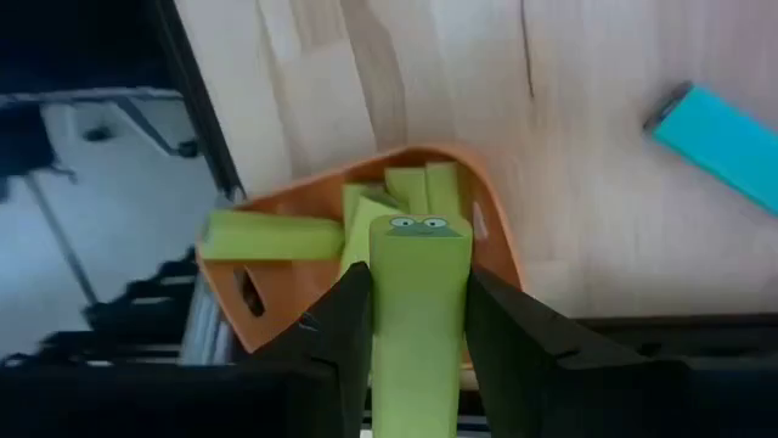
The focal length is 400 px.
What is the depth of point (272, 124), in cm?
23.2
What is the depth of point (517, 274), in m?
0.160
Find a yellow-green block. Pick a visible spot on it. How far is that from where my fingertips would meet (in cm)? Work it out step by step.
Where the fingertips would meet: at (424, 284), depth ≈ 10.9 cm
Yellow-green block: at (247, 236), depth ≈ 19.8 cm
Ahead = object depth - fingertip depth = 19.8 - 10.9 = 8.9 cm
Right of the fingertips ≈ -8.0 cm
Down from the fingertips ≈ -0.9 cm
Total distance = sqrt(ahead^2 + right^2 + down^2) = sqrt(8.9^2 + (-8.0)^2 + (-0.9)^2) = 12.0 cm
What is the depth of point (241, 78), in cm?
22.7
